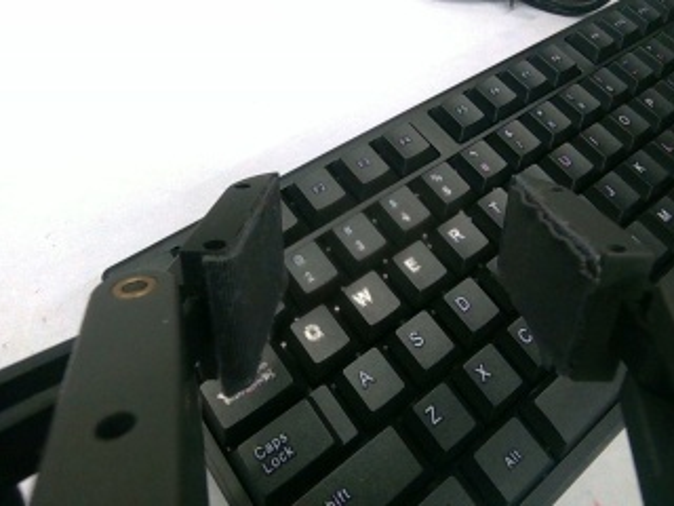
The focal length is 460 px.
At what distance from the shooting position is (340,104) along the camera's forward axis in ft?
0.660

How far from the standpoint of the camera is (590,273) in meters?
0.076

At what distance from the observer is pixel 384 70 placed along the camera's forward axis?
0.214 meters

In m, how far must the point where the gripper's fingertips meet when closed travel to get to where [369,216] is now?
0.046

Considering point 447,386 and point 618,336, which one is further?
point 447,386

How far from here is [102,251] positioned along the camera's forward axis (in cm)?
16.1

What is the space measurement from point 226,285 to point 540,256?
0.204ft

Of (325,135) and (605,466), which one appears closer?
(605,466)

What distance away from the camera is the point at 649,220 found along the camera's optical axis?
0.511 ft

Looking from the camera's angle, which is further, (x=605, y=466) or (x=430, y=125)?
(x=430, y=125)

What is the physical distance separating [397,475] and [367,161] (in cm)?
9.9

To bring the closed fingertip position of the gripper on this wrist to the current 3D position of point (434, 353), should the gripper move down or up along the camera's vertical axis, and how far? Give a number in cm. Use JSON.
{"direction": "down", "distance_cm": 3.3}

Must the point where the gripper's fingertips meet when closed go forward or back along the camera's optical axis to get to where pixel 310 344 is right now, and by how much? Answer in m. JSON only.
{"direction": "forward", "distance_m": 0.022}

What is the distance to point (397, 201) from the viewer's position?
0.152 meters

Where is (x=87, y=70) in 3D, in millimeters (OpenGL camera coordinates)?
(-107, 79, -202)

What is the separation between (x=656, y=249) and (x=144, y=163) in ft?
0.620

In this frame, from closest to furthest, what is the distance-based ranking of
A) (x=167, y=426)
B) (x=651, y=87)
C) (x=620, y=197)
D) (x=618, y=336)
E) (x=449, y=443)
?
1. (x=167, y=426)
2. (x=618, y=336)
3. (x=449, y=443)
4. (x=620, y=197)
5. (x=651, y=87)

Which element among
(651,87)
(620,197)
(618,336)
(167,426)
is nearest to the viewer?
(167,426)

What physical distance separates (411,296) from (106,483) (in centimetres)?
10.3

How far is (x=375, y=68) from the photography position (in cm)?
21.4

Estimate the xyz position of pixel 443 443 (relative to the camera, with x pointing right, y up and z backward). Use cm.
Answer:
(2.8, -5.0, -11.9)

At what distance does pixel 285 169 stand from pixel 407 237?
0.061 m

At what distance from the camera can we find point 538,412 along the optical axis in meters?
0.125

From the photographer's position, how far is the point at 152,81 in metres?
0.201

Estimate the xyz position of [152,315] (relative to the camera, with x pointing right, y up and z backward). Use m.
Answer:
(-0.028, -0.010, -0.072)

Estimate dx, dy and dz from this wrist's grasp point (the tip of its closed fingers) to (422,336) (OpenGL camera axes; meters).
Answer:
(0.014, -0.029, -0.024)

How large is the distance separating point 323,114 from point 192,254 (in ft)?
0.437
